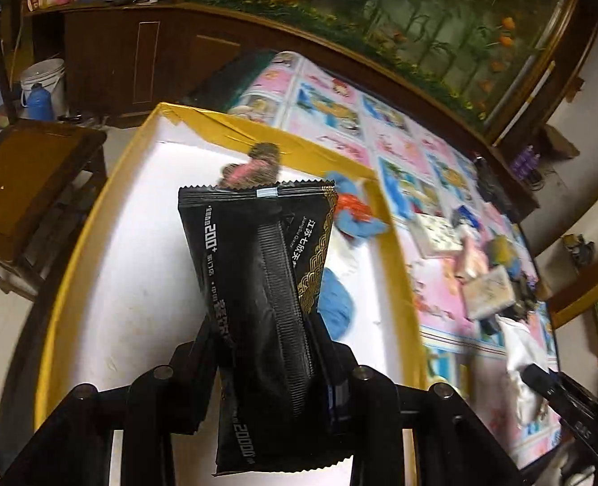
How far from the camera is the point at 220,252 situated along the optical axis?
0.093m

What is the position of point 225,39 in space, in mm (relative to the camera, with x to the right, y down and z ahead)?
(-307, -970, 1017)

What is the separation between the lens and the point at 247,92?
353 mm

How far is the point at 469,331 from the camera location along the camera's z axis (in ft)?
0.929

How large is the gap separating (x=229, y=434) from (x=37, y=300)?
0.163m

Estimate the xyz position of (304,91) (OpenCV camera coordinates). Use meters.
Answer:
(0.017, -0.267, 0.438)

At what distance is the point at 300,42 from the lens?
3.380 ft

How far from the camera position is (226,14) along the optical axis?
2.998ft

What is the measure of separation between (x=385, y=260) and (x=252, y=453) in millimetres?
203

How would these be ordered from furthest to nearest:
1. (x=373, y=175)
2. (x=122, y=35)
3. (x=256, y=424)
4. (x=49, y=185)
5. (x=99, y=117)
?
(x=99, y=117) > (x=122, y=35) > (x=49, y=185) > (x=373, y=175) > (x=256, y=424)

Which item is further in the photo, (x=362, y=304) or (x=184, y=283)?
(x=362, y=304)

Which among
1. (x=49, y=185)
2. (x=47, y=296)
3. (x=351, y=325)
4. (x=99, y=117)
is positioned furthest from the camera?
(x=99, y=117)

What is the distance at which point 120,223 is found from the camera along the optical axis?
0.557 ft

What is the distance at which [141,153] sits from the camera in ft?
0.638

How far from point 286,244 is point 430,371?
8.81 inches

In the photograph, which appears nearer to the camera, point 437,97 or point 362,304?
point 362,304

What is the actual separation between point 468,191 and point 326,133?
39.0 centimetres

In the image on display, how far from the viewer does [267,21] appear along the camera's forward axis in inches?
37.58

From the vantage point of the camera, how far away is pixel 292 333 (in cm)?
9.1

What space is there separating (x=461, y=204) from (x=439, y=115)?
105.0cm

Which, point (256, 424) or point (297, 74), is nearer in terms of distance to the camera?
point (256, 424)

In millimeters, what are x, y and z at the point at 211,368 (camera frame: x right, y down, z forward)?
(-29, 43, 84)

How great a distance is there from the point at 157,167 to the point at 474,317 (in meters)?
0.383
